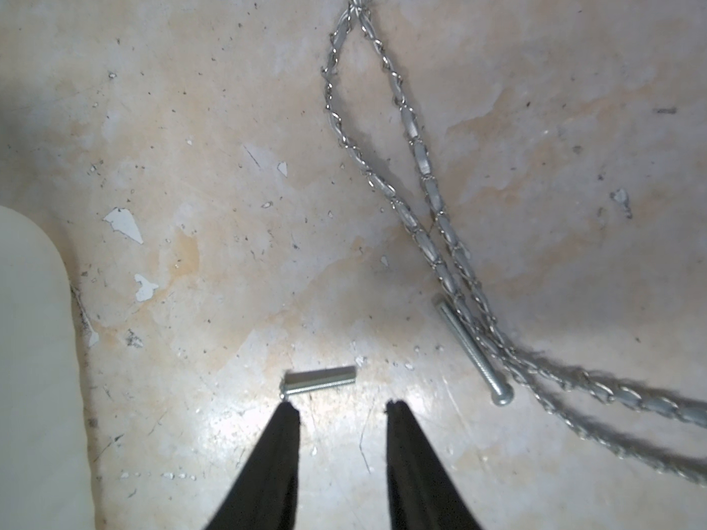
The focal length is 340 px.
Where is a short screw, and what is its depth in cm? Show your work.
Pixel: (320, 381)
Edge pixels: (279, 387), (356, 369)
Size in pixels = √((356 - 279)² + (387 - 369)²) = 79 px
Physical size ≈ 3.4 cm
Depth = focal length × physical size / size in pixels = 340 × 3.4 / 79 = 14.6 cm
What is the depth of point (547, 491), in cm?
13.2
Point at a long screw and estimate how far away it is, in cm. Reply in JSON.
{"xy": [470, 348], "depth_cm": 13.2}
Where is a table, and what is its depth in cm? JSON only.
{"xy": [147, 89], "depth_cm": 15.0}
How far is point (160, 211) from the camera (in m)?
0.15
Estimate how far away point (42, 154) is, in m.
0.16
